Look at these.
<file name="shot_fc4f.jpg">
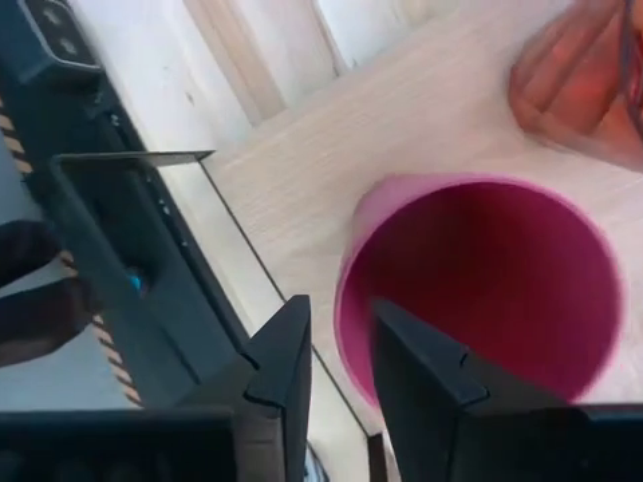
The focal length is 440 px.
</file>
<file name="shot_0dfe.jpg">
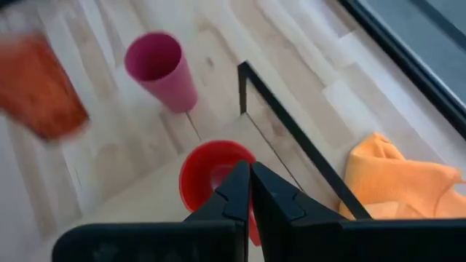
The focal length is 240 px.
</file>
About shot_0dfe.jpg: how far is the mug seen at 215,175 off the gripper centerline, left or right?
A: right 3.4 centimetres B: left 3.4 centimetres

B: left 3.4 centimetres

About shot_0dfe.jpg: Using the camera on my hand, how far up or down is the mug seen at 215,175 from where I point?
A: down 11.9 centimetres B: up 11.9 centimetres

A: down 11.9 centimetres

